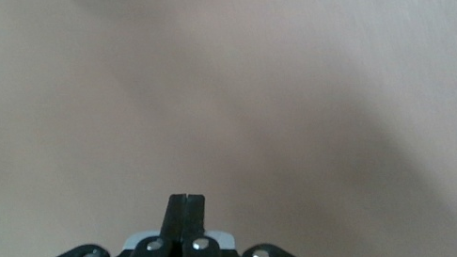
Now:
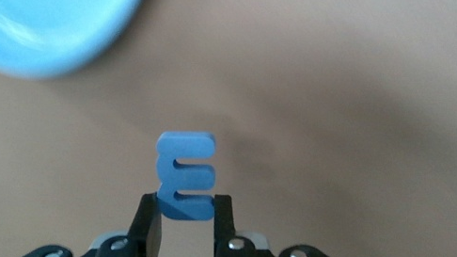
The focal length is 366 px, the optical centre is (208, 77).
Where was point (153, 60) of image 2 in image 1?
[176, 1]
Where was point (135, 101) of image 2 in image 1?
[145, 33]
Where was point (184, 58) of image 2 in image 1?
[206, 8]
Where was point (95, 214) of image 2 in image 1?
[66, 128]
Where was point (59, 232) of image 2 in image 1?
[25, 135]
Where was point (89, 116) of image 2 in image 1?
[96, 33]
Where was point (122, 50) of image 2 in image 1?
out of view
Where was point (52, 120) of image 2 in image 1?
[58, 25]
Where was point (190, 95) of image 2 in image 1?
[199, 45]
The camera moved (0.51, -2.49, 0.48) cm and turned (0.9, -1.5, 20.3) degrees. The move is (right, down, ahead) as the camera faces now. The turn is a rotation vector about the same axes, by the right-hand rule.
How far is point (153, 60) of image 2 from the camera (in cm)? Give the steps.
Match in image 1: (176, 1)
Lens distortion: small
With the camera's turn undone = (176, 1) rotated by (-0.9, 1.5, -20.3) degrees = (162, 21)
Shift in y = 21 - 60 = -39 px
Pixels from centre = 21 - 77 = -56 px
Depth = (focal length × move down - pixels from centre × move ahead) / shift = (366 × (-2.49) - (-56) × 0.48) / (-39) = (-911.34 - (-26.88)) / (-39) = -884.46 / (-39) = 22.7 cm
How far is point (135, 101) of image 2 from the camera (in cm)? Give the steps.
Match in image 1: (145, 33)
Lens distortion: small
With the camera's turn undone = (145, 33) rotated by (-0.9, 1.5, -20.3) degrees = (144, 62)
Shift in y = 62 - 101 = -39 px
Pixels from centre = 62 - 77 = -15 px
Depth = (focal length × move down - pixels from centre × move ahead) / shift = (366 × (-2.49) - (-15) × 0.48) / (-39) = (-911.34 - (-7.2)) / (-39) = -904.14 / (-39) = 23.2 cm
